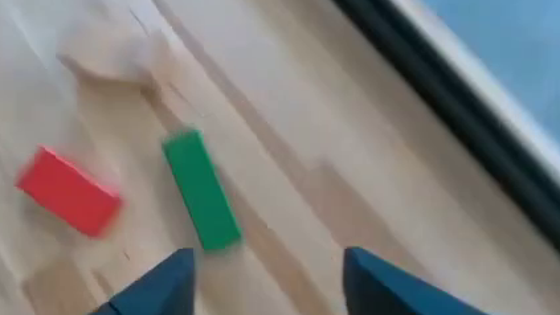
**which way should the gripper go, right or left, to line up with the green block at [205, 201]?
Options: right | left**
left

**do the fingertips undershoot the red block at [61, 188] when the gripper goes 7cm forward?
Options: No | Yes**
Yes

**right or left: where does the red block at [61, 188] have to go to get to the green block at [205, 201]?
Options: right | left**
right

